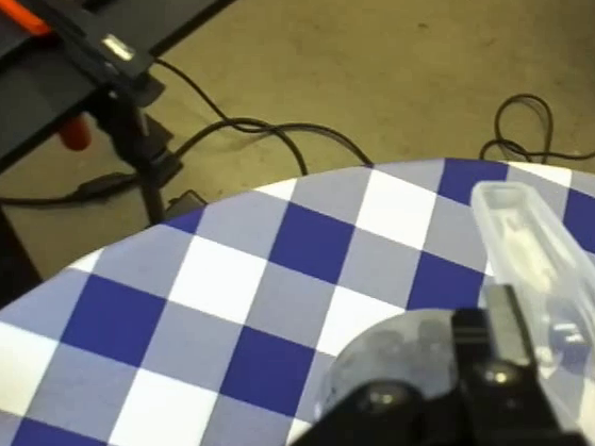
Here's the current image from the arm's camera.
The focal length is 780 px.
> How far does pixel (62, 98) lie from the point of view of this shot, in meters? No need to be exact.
0.46
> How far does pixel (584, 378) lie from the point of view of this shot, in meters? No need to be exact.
0.16
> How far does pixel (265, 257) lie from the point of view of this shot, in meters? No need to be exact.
0.47
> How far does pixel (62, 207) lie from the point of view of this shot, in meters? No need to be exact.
1.27
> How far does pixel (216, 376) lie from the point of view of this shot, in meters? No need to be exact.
0.44
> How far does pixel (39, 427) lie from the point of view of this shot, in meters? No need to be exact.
0.42
